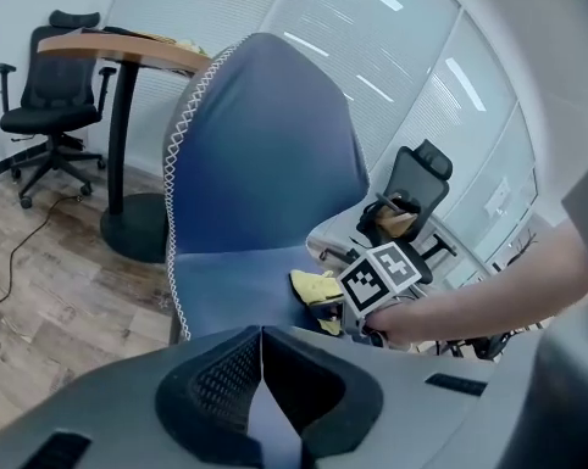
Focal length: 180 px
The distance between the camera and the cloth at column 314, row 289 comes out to 372 mm.
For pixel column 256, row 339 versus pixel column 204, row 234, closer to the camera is pixel column 256, row 339.
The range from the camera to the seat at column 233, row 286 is 303 mm.
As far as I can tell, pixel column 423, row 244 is 1879 mm from the camera.
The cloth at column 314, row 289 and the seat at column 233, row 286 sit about 163 mm from each other.
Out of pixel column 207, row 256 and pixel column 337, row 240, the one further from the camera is pixel column 337, row 240.
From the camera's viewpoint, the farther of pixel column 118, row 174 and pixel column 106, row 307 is pixel column 118, row 174.
